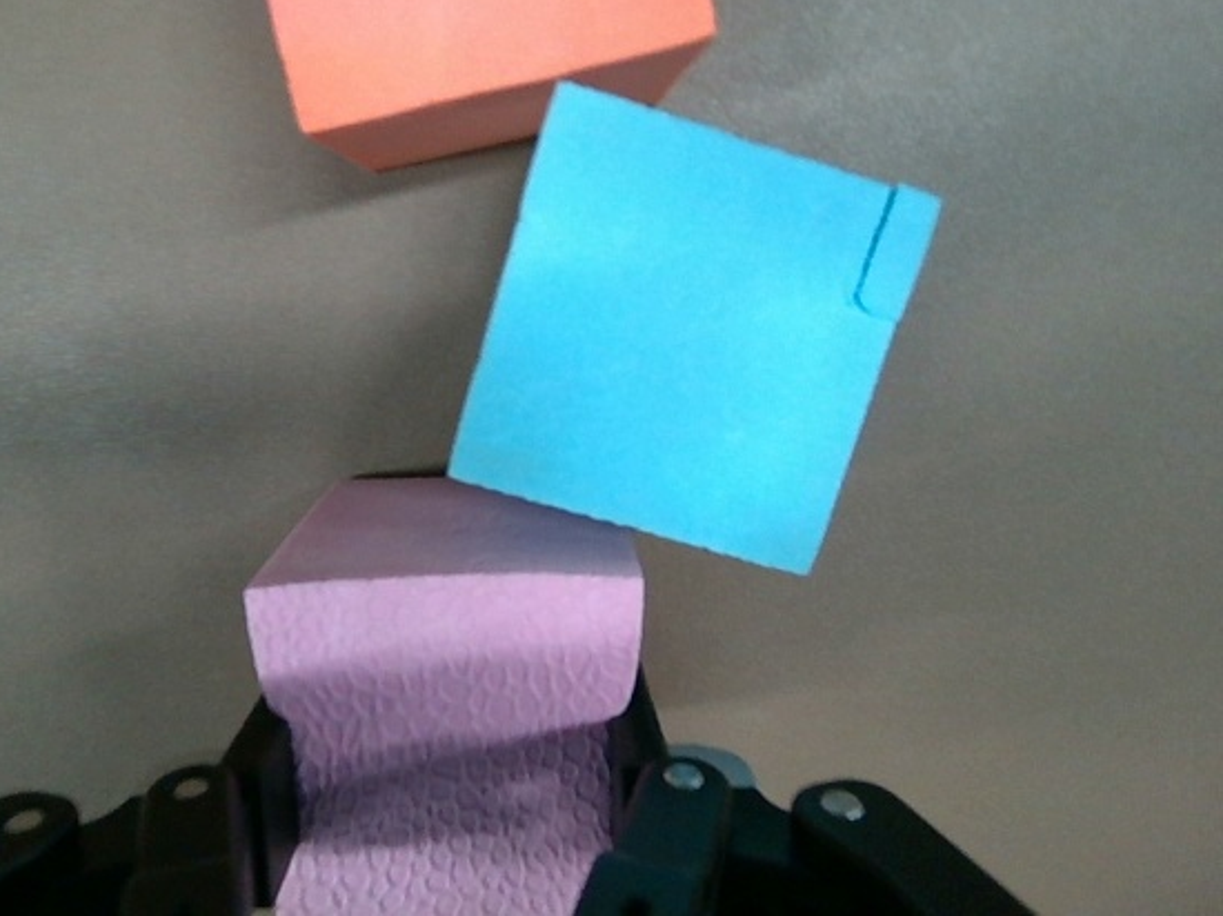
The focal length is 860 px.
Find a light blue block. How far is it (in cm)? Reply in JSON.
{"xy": [706, 283], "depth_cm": 12.7}
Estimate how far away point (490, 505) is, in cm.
16.0
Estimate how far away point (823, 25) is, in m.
0.177
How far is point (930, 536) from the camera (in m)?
0.193
